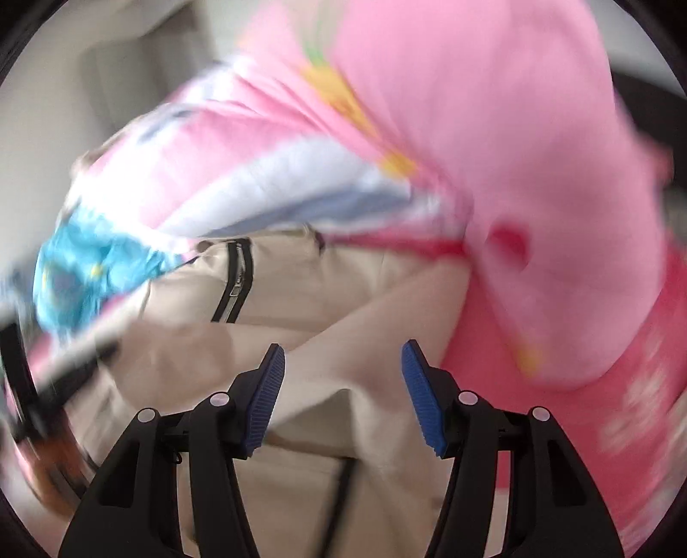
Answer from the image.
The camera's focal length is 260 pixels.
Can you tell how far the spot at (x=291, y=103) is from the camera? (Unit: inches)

6.3 inches

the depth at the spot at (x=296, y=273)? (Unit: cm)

25.0 centimetres

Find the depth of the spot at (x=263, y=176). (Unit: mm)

192 millimetres

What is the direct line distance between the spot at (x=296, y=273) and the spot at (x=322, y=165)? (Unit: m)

0.107 metres

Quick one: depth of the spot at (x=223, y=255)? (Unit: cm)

26.6 centimetres

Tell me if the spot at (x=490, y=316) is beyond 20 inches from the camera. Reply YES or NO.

NO

